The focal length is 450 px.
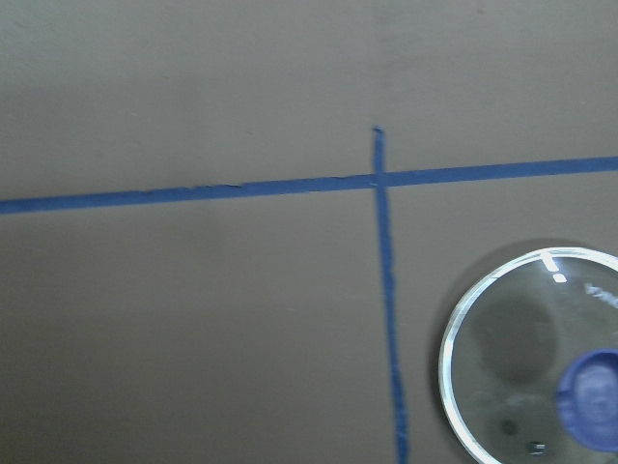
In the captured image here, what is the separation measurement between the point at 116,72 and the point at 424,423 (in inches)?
13.10

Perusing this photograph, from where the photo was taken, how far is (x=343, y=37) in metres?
0.314

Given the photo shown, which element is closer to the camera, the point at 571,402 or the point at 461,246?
the point at 571,402

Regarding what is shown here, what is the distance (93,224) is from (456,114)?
10.60 inches

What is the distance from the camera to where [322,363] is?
322 millimetres

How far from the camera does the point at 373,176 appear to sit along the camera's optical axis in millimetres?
317

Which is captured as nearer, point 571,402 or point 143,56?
point 571,402

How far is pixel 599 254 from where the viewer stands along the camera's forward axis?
1.025 feet

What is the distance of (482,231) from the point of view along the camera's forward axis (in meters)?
0.317

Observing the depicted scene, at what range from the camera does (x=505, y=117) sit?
0.314 m

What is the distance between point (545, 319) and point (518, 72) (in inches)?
6.84

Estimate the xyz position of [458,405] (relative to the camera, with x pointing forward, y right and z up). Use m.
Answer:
(0.320, 0.106, -0.122)

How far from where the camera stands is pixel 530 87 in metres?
0.313

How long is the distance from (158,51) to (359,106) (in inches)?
5.78

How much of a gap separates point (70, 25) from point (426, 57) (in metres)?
0.252

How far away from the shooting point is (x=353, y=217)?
0.318 m

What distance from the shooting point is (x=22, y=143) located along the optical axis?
12.64 inches

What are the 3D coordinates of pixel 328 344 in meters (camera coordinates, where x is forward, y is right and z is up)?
(0.322, 0.014, -0.079)

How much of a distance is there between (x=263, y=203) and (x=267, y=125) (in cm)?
5.5

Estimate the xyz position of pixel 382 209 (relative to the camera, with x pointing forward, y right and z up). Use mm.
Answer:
(318, 52, 18)
